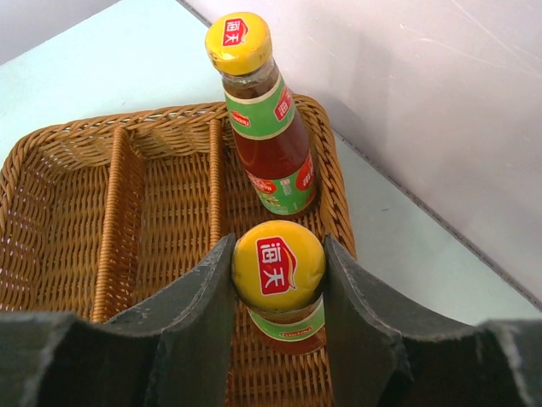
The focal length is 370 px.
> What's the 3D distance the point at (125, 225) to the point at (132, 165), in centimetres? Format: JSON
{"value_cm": 6.1}
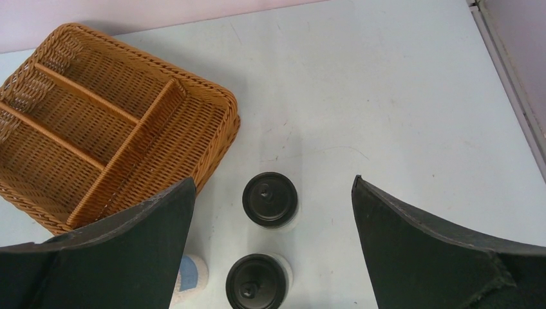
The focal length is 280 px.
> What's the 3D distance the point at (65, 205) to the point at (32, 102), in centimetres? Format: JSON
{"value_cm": 22.4}
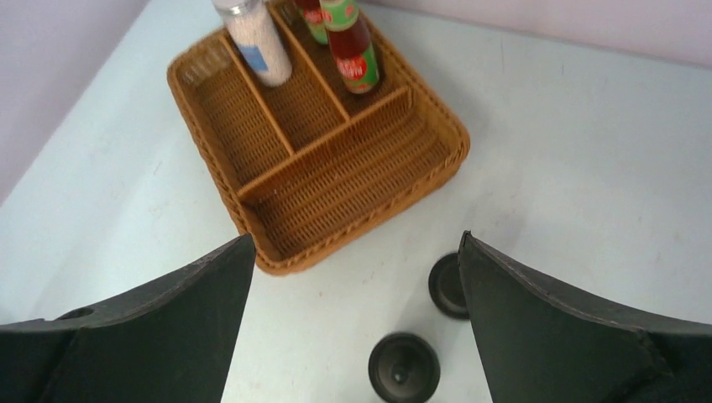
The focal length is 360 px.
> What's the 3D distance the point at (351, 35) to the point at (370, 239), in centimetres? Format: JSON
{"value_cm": 24.9}
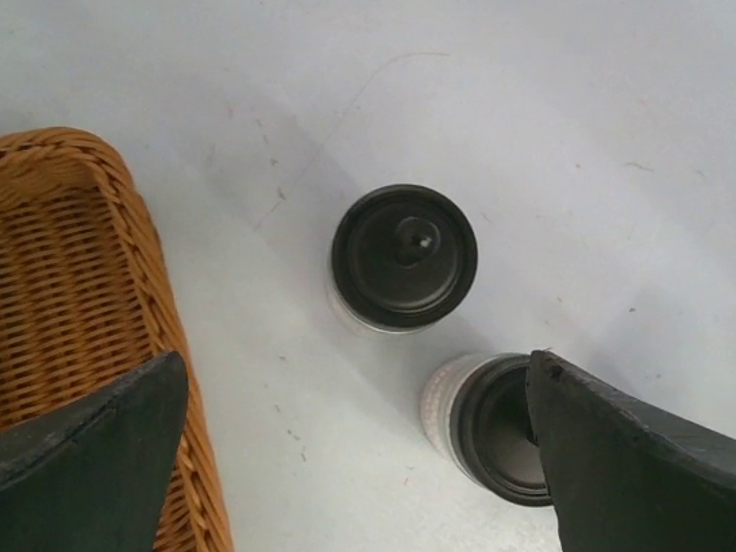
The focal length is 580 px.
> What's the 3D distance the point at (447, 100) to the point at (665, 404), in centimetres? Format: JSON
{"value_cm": 23.0}
